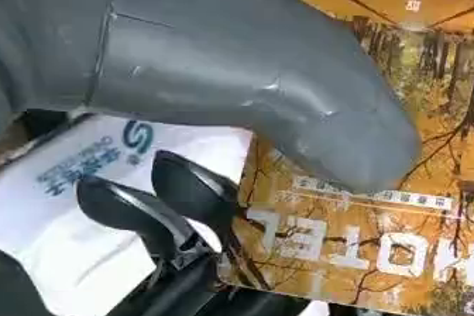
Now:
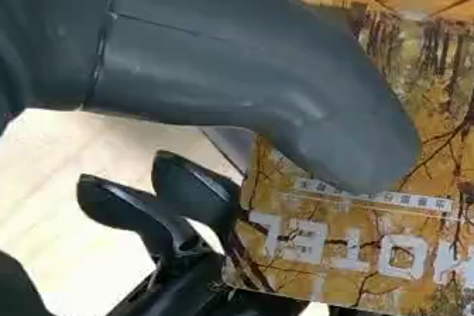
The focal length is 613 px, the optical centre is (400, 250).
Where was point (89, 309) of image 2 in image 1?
out of view
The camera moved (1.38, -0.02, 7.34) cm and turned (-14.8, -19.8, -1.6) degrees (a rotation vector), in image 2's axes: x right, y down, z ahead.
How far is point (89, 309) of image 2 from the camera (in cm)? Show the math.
Same point in image 1: out of view, so can't triangulate
Depth by eye ≈ 23.5 cm
